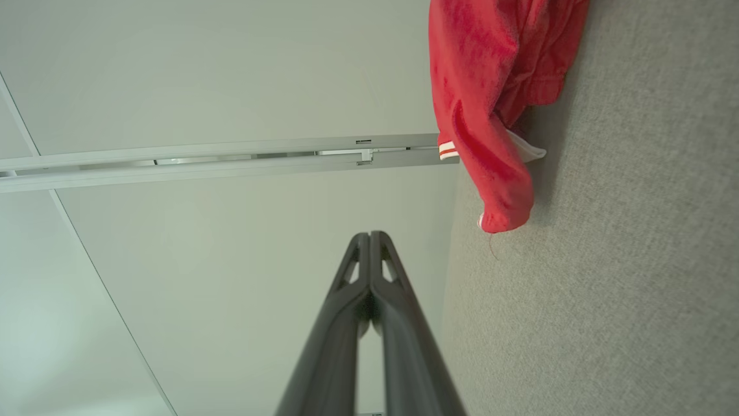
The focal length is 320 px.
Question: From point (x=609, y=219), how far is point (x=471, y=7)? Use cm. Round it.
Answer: The straight-line distance between point (x=609, y=219) and point (x=471, y=7) is 13 cm.

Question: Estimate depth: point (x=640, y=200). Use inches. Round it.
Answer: Point (x=640, y=200) has a depth from the camera of 6 in.

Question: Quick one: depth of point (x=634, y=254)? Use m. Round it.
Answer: Relative to the camera, point (x=634, y=254) sits at a depth of 0.15 m.

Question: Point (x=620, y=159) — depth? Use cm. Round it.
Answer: Point (x=620, y=159) is at a depth of 15 cm.

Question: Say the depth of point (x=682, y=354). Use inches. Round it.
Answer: In this image, the depth of point (x=682, y=354) is roughly 5 in.

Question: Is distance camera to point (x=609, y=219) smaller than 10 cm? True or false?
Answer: False

